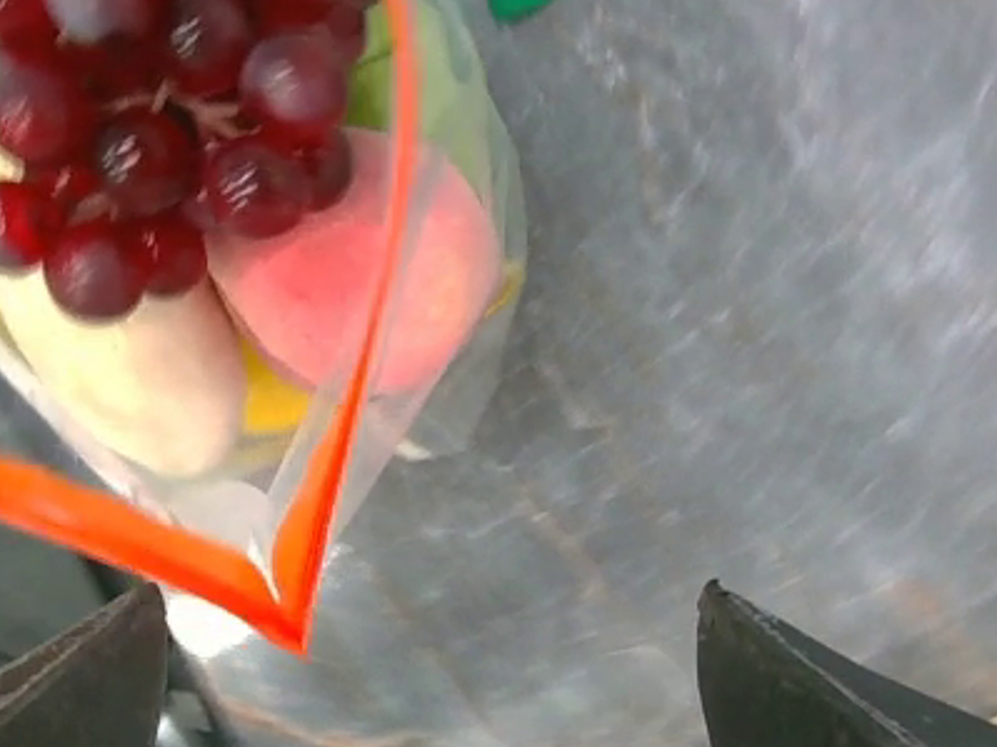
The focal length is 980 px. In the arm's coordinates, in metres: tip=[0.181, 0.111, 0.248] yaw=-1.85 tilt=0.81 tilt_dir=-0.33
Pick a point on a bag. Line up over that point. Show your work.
Bag: at (156, 410)
Spot straight below the gripper: (405, 504)
Gap right in the picture ~ -0.058 m
Gap up in the picture ~ 0.033 m
Picture right, in the arm's axes = (cos(yaw), sin(yaw)) = (cos(-1.85), sin(-1.85)) = (-0.276, -0.961)
Picture up, in the arm's axes = (-sin(yaw), cos(yaw)) = (0.961, -0.276)
Move = gap right * picture right + gap up * picture up = -0.058 * (-0.276, -0.961) + 0.033 * (0.961, -0.276) = (0.048, 0.047) m
Goal = tip + move = (0.181, 0.111) + (0.048, 0.047) = (0.229, 0.158) m
Distance to move = sqrt(0.048**2 + 0.047**2) = 0.067 m
Lined up to begin with (within 0.02 m)? 0.067 >= 0.02, so no
